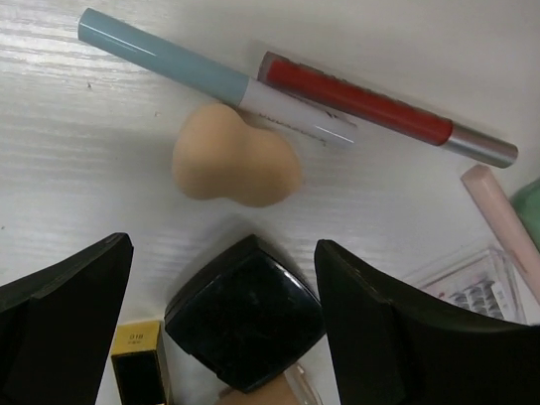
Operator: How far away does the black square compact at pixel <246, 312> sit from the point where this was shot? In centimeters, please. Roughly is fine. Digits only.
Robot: 19
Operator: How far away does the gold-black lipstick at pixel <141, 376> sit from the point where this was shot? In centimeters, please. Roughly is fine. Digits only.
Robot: 19
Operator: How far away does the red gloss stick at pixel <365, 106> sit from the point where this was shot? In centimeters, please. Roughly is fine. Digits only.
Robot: 17
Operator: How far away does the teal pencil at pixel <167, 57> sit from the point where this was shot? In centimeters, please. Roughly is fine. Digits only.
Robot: 16
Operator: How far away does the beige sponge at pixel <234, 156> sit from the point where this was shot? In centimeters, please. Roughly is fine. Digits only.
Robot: 15
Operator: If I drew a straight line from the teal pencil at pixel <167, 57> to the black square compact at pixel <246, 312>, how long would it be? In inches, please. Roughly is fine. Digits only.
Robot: 5
